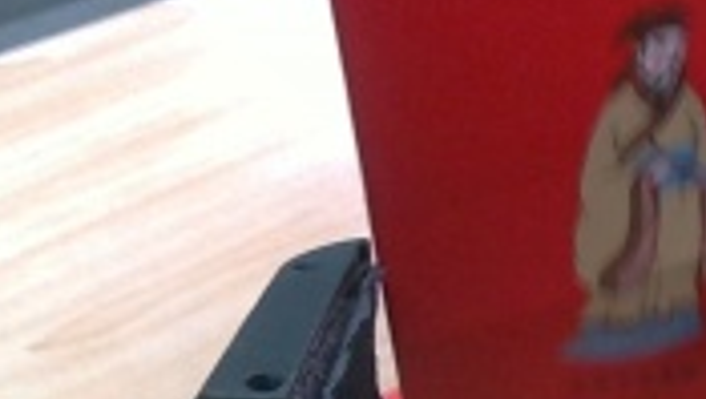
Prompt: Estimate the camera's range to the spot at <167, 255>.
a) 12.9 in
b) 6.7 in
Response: a

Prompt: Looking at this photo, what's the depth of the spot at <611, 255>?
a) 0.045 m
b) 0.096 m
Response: b

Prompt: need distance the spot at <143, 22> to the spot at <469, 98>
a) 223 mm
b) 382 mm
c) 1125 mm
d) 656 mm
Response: b

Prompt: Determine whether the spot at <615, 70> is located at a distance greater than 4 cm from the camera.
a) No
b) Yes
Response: b

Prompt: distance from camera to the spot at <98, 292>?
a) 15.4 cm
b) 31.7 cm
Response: b

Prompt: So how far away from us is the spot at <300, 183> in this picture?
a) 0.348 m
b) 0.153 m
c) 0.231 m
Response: a

